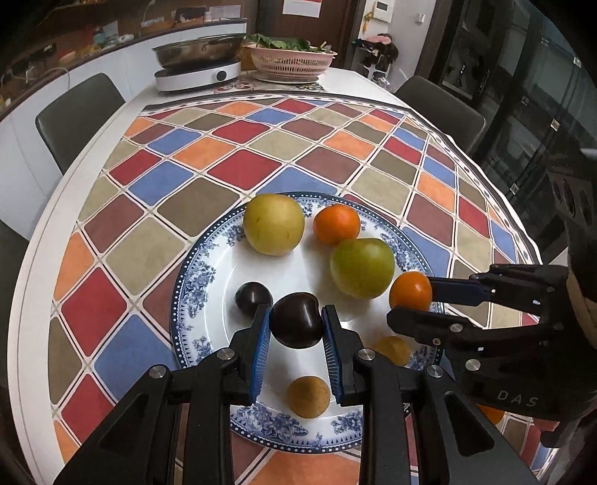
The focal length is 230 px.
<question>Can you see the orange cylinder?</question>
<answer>no</answer>
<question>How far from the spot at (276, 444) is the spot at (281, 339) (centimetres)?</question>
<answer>7 centimeters</answer>
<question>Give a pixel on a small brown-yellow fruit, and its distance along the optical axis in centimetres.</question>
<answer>(309, 396), 11 centimeters</answer>
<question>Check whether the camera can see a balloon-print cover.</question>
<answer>no</answer>
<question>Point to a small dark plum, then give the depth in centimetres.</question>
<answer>(252, 296), 15 centimeters</answer>
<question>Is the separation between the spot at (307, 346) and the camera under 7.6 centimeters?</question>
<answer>no</answer>
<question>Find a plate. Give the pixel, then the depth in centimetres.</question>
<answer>(190, 298), 15 centimeters</answer>
